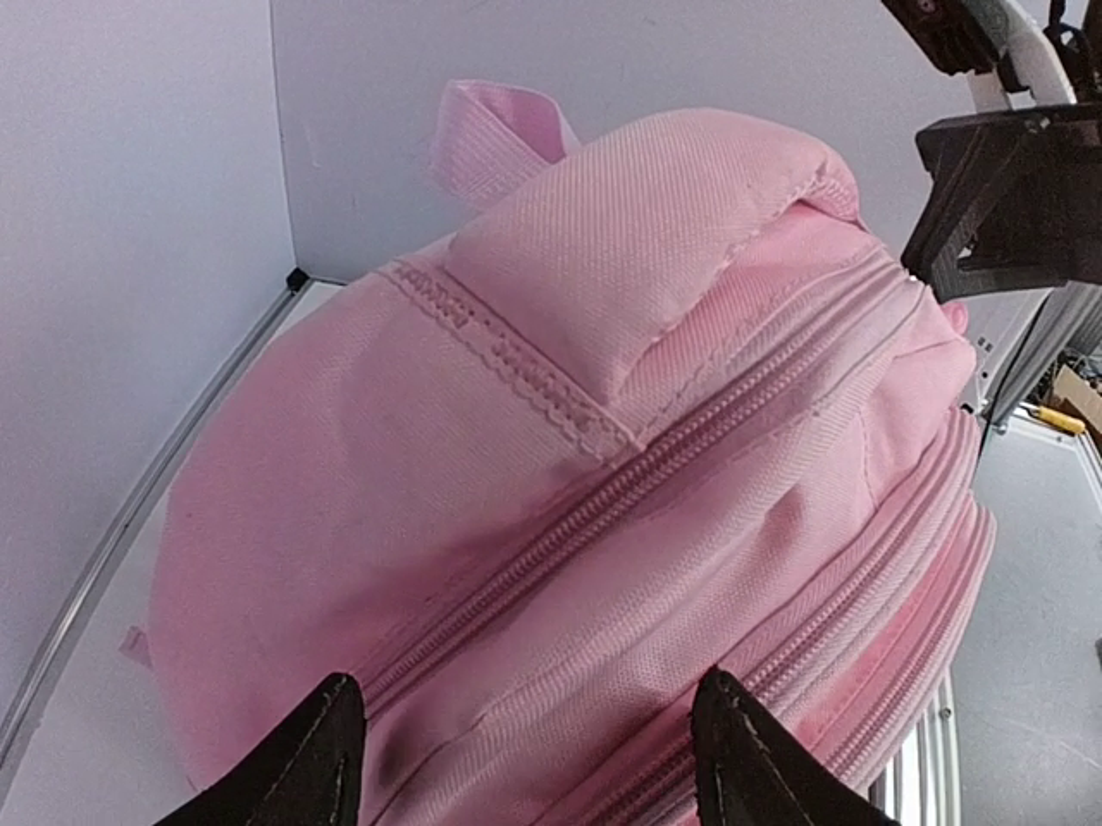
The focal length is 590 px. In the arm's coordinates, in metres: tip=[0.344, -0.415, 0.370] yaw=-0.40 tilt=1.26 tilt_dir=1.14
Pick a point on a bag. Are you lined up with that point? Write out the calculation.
Bag: at (632, 437)
Going straight down, the gripper lands at: (538, 698)
Error right in the image ≈ 0.013 m
Error up in the image ≈ 0.036 m
Image right, in the arm's axes = (cos(yaw), sin(yaw)) = (cos(-0.40), sin(-0.40)) = (0.921, -0.389)
Image up, in the arm's axes = (-sin(yaw), cos(yaw)) = (0.389, 0.921)
Move = error right * image right + error up * image up = 0.013 * (0.921, -0.389) + 0.036 * (0.389, 0.921) = (0.026, 0.028) m
New position = tip + move = (0.344, -0.415) + (0.026, 0.028) = (0.370, -0.387) m
Length of the move = sqrt(0.026^2 + 0.028^2) = 0.038 m
Lined up (within 0.02 m)? 0.038 >= 0.02, so no
